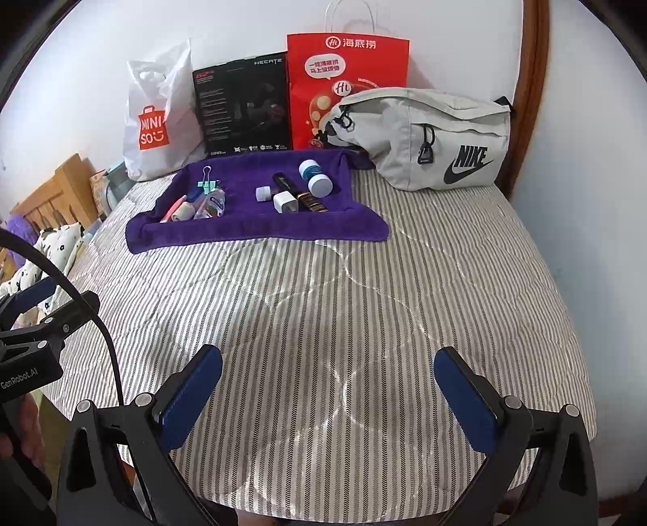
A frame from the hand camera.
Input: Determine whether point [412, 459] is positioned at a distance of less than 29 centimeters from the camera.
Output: yes
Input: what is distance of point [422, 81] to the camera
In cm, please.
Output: approx. 41.9 centimeters
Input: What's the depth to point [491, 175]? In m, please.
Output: approx. 0.413 meters
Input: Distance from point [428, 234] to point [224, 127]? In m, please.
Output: approx. 0.479 meters
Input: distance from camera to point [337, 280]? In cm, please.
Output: approx. 28.4 centimeters
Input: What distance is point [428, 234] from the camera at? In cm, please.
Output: approx. 33.5 centimeters
